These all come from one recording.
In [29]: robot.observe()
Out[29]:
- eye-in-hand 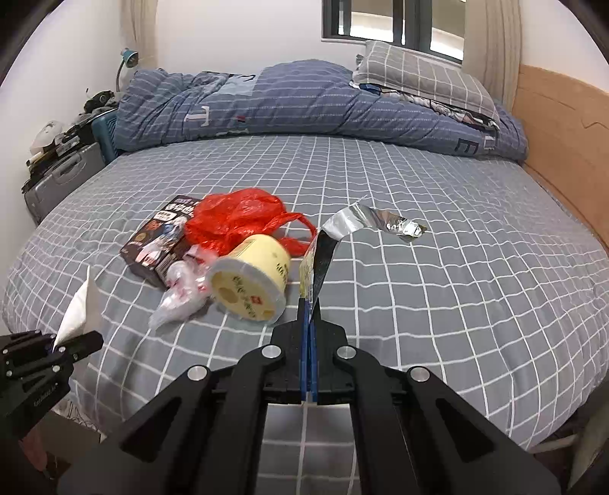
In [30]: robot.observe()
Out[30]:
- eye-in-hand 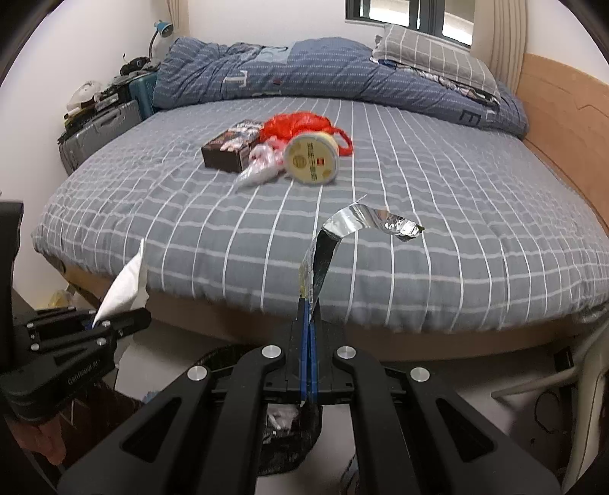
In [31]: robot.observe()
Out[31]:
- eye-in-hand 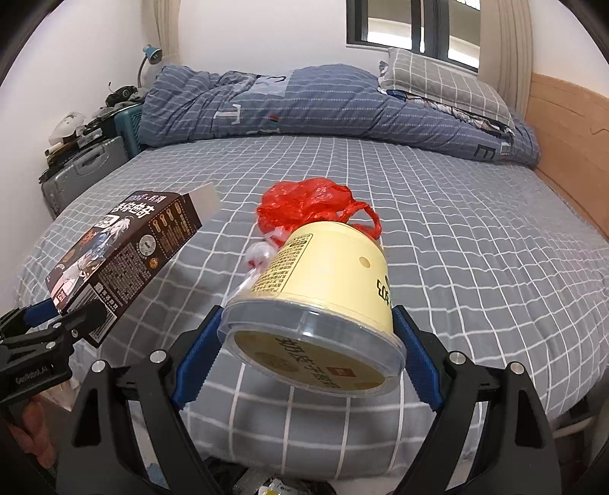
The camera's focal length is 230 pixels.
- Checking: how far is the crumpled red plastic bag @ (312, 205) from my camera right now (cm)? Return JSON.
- {"result_cm": 30.2}
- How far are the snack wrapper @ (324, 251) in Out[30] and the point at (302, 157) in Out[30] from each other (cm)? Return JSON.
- {"result_cm": 27.2}
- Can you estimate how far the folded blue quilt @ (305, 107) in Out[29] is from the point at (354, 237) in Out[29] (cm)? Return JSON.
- {"result_cm": 61.4}
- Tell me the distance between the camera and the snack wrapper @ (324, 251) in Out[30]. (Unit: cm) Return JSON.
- {"result_cm": 10.7}
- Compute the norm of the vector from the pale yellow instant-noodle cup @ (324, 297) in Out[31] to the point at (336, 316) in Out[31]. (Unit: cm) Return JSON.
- {"result_cm": 1.0}
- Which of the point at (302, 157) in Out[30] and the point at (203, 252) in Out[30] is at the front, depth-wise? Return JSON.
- {"result": "point at (203, 252) in Out[30]"}
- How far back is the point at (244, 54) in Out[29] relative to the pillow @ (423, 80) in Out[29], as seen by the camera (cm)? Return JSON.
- {"result_cm": 16.2}
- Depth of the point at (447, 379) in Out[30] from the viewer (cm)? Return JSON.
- {"result_cm": 57.0}
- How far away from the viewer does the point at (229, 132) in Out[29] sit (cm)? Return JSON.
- {"result_cm": 81.3}
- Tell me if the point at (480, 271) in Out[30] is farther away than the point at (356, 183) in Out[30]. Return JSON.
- {"result": false}
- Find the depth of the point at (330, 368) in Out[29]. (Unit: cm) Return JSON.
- {"result_cm": 7.4}
